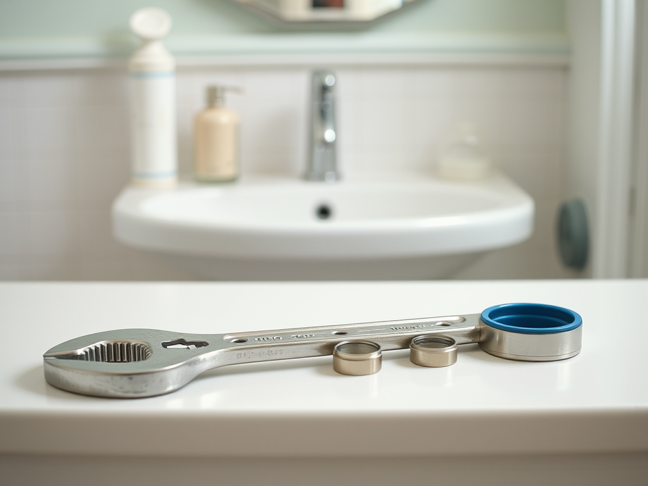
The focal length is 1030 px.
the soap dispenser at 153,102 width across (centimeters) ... 6
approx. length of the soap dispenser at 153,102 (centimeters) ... 23
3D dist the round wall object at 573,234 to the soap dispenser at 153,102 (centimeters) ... 58
